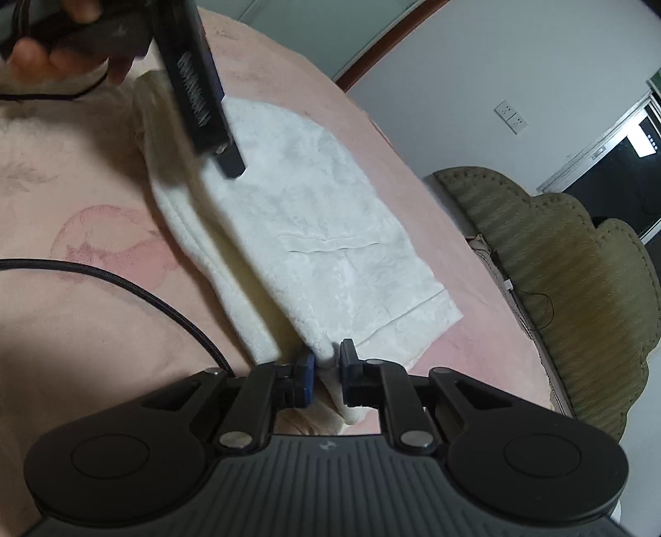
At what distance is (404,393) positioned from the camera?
7.9 centimetres

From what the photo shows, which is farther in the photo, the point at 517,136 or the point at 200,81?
the point at 517,136

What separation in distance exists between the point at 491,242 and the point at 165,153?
1478 mm

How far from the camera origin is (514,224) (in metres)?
1.26

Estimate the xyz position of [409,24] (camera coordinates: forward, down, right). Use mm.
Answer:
(1260, -1468, 444)

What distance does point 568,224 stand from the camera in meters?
1.12

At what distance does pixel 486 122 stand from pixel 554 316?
1035 mm

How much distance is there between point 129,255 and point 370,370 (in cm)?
12.5

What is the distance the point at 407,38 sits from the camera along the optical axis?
132.3 cm

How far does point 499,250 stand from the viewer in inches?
52.27

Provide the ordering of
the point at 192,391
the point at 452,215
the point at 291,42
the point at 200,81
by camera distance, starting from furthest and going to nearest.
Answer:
the point at 452,215 → the point at 291,42 → the point at 200,81 → the point at 192,391

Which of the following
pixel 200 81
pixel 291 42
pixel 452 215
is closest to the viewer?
pixel 200 81

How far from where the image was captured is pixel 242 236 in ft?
0.45

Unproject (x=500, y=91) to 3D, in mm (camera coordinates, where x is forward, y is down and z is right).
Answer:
(1185, -978, 873)

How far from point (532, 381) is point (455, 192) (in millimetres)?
1058

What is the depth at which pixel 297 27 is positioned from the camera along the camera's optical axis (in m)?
1.01

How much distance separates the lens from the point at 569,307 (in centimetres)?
118.5

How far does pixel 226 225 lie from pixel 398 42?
187.3 cm

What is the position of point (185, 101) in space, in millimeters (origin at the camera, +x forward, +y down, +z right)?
(114, -84, -68)

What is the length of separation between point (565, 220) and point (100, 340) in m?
1.61

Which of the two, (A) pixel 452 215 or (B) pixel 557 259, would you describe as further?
(A) pixel 452 215

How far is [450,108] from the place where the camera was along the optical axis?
4.408 ft
